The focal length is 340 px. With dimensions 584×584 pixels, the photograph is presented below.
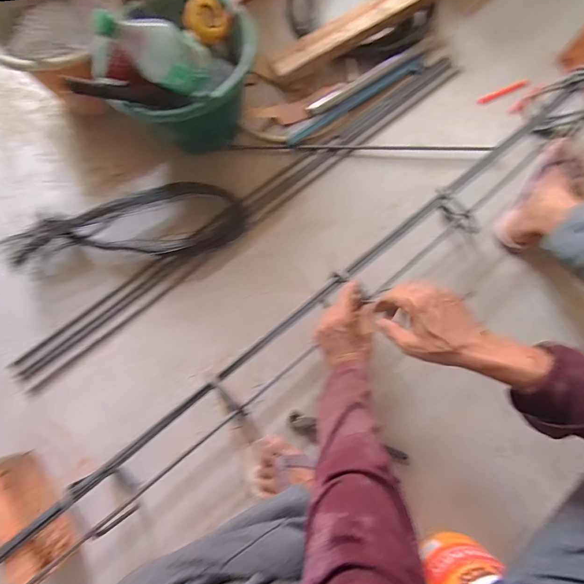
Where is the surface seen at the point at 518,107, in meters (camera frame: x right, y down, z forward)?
(0.477, -0.389, 0.746)

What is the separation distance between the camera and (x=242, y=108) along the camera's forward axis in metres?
0.709

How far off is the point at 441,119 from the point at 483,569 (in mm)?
855

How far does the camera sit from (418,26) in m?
0.831

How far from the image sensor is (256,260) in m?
0.701

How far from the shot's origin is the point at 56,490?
571mm

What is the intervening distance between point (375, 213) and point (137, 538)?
0.749 metres

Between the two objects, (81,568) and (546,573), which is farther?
(81,568)

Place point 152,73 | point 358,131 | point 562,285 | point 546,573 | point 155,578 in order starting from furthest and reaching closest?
point 358,131 → point 562,285 → point 152,73 → point 546,573 → point 155,578

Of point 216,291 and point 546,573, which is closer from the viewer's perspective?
point 546,573

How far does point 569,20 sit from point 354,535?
4.146 feet

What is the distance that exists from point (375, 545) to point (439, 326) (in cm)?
22.1

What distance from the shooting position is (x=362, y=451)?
14.10 inches

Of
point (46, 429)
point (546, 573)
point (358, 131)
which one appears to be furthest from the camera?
point (358, 131)

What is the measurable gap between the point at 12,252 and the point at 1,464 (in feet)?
1.261

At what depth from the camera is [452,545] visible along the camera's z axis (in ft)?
1.749

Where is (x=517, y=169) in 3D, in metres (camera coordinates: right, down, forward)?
(0.463, -0.252, 0.725)

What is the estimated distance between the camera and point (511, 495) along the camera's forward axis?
605 mm

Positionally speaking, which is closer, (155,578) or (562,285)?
(155,578)

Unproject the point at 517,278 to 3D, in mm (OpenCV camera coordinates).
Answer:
(443, -26, 688)

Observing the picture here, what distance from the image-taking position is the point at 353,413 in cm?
39.9

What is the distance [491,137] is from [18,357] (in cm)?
107.6

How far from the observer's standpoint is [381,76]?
75.9 centimetres
